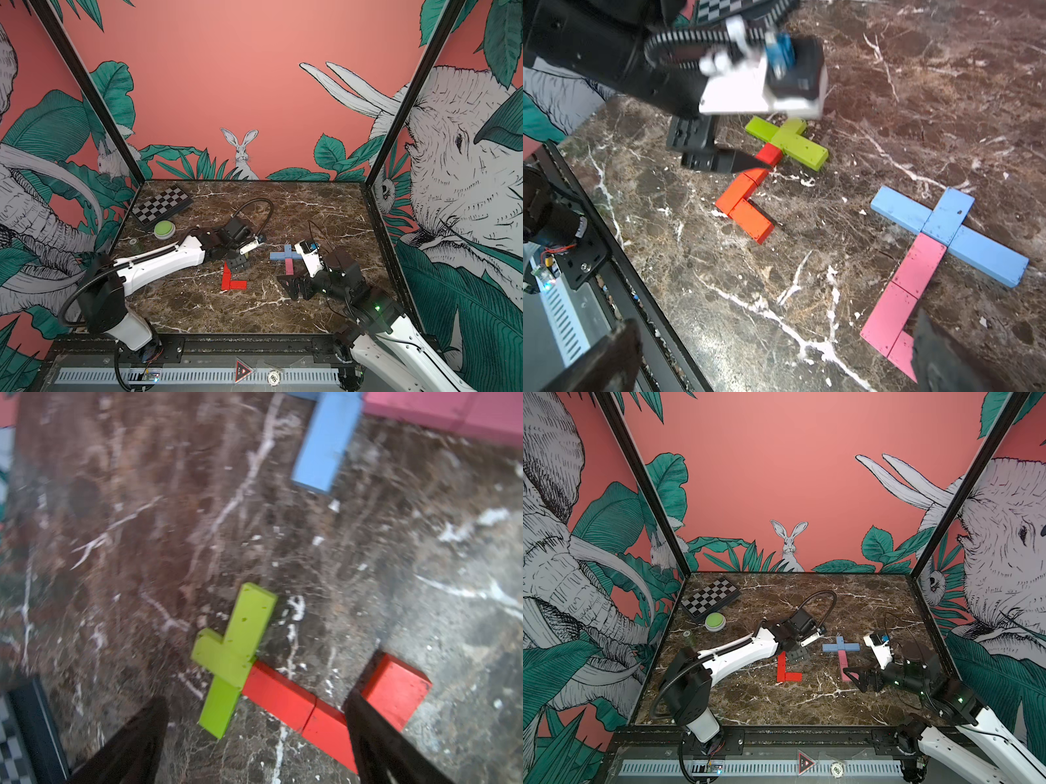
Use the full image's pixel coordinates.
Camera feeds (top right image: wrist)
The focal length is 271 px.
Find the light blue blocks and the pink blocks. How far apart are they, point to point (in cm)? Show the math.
Light blue blocks: pixel (947, 218), depth: about 29.6 cm
Pink blocks: pixel (919, 268), depth: about 28.0 cm
Offset in the image plane: about 6.1 cm
Depth offset = 29.6 - 28.0 = 1.6 cm
Total distance = sqrt(offset in the image plane^2 + depth offset^2) = sqrt(6.1^2 + 1.6^2) = 6.3 cm
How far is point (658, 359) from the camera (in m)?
0.330
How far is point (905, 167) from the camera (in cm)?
35.3
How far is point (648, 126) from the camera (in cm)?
55.8
